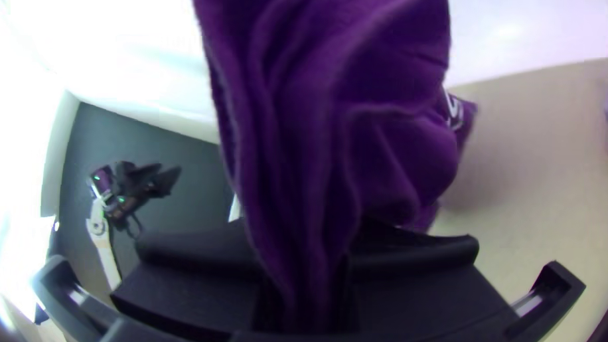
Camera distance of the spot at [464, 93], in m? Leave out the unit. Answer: 0.27
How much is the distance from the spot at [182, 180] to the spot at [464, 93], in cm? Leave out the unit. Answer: 166
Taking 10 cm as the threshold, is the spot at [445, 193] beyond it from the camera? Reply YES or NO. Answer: YES
